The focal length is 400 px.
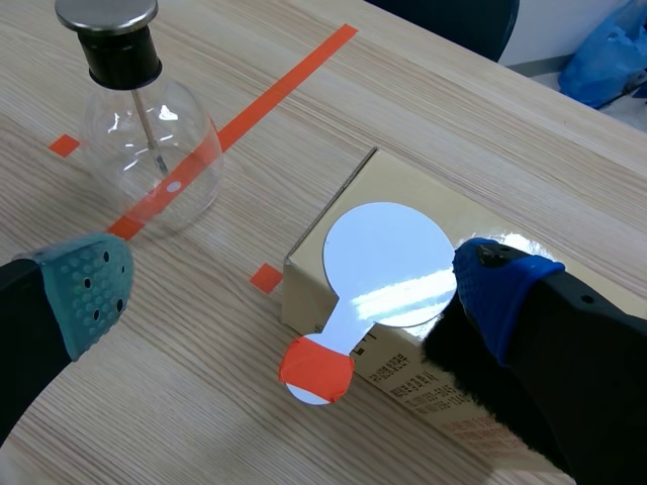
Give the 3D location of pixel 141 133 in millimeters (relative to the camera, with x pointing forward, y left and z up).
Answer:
(246, 118, 67)

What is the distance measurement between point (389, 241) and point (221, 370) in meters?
0.148

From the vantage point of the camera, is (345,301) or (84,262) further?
(345,301)

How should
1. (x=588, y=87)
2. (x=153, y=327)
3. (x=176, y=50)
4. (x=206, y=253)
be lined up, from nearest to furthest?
(x=153, y=327)
(x=206, y=253)
(x=176, y=50)
(x=588, y=87)

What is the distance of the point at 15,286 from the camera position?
74 mm

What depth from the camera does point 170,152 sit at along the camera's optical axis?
25.5 cm

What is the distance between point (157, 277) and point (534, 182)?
349mm

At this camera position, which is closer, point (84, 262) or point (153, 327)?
point (84, 262)

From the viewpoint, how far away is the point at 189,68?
0.410 metres

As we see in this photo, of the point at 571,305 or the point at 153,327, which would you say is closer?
the point at 571,305

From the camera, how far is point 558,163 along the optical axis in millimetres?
400

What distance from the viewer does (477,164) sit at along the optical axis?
385mm

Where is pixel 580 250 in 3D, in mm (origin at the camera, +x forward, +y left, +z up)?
(348, -223, -9)

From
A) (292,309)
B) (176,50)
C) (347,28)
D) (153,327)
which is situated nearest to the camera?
(292,309)

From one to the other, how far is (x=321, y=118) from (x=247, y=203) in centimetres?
12.4

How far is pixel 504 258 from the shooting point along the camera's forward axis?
9.5 cm

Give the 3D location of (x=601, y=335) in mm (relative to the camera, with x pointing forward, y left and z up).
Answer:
(67, -47, -17)

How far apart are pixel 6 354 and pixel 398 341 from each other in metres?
0.147

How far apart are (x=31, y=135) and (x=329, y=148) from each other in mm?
264

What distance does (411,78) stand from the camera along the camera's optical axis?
44.0cm

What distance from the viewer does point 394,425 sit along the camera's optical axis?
26.0cm

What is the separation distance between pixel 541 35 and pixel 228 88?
147.3cm

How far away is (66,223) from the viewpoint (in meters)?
0.306
